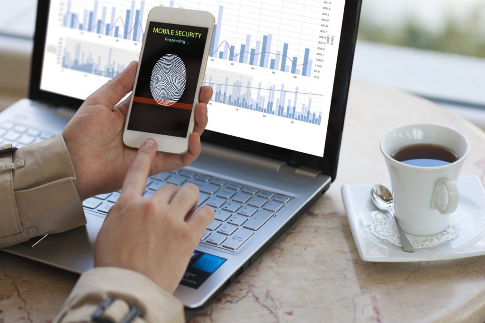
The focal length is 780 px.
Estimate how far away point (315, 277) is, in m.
0.704
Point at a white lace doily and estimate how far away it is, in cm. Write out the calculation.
Position in the image: (418, 241)
Opposite edges: (365, 225), (456, 237)
Span in pixels = sqrt((456 - 365)^2 + (237 - 225)^2) = 92 px
Physical span ≈ 8.6 cm
Depth = focal length * physical span / span in pixels = 780 * 8.6 / 92 = 72.9 cm
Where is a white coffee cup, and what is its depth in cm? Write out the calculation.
Position in the image: (425, 182)
Opposite edges: (424, 235), (425, 123)
Span in pixels = sqrt((425 - 424)^2 + (235 - 123)^2) = 112 px
Physical span ≈ 10.2 cm
Depth = focal length * physical span / span in pixels = 780 * 10.2 / 112 = 71.0 cm
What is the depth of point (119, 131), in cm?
78.0
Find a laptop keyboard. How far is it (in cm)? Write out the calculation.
Position in the image: (218, 196)
Opposite edges: (84, 200), (280, 210)
Span in pixels = sqrt((280 - 84)^2 + (210 - 200)^2) = 196 px
Physical span ≈ 19.7 cm
Depth = focal length * physical span / span in pixels = 780 * 19.7 / 196 = 78.4 cm
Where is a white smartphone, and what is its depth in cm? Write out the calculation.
Position in the image: (169, 78)
Opposite edges: (157, 149), (185, 9)
Span in pixels = sqrt((185 - 157)^2 + (149 - 9)^2) = 143 px
Physical span ≈ 14.0 cm
Depth = focal length * physical span / span in pixels = 780 * 14.0 / 143 = 76.4 cm
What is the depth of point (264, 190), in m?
0.809
